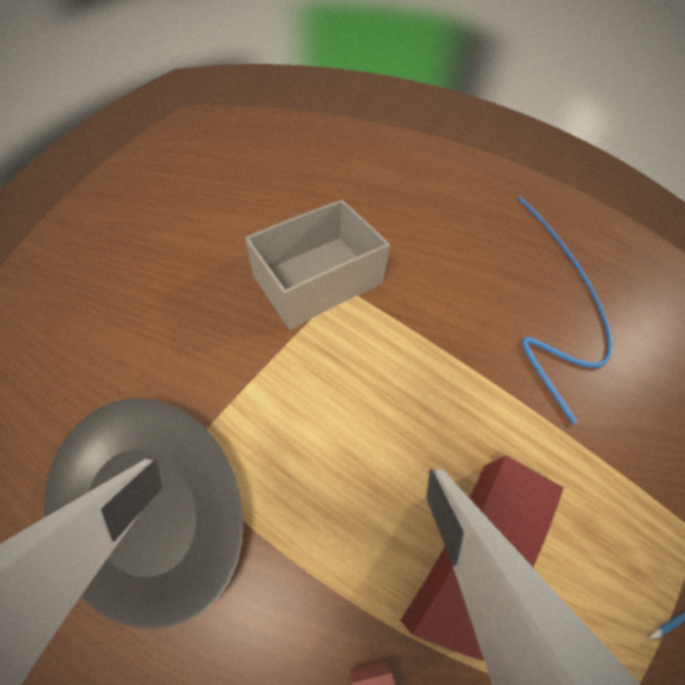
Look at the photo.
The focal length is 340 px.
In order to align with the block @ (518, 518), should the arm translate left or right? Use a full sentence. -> In the photo, the block @ (518, 518) is found to the right of the gripper.
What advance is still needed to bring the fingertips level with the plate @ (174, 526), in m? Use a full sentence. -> To be level with the plate @ (174, 526), the gripper must still advance 0.074 m.
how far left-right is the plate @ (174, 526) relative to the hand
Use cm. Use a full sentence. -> Laterally, the plate @ (174, 526) lies away from the gripper tips by 9.8 cm left.
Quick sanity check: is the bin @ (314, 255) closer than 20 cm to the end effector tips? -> Nope.
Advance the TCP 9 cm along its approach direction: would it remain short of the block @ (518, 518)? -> Nope.
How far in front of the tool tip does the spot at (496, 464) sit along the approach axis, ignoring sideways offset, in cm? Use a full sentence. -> Moving straight along its axis, the tool tip reaches the level of the spot at (496, 464) after 9.4 cm.
